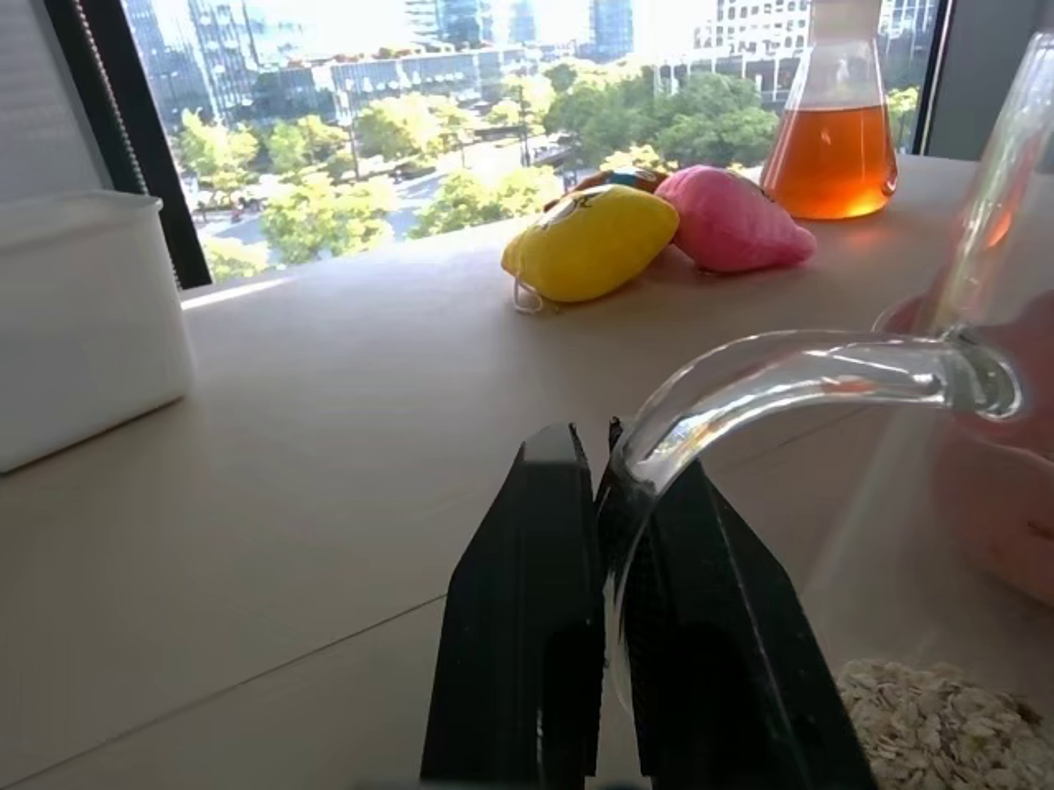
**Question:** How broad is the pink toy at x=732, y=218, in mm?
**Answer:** Best guess: 58 mm.

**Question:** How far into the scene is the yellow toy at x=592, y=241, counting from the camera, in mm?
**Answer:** About 395 mm from the camera.

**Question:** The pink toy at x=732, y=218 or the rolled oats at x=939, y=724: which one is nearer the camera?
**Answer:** the rolled oats

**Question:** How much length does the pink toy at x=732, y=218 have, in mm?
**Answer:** Best guess, 91 mm.

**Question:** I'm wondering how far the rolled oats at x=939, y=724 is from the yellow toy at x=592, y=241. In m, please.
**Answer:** Roughly 0.304 m in a straight line.

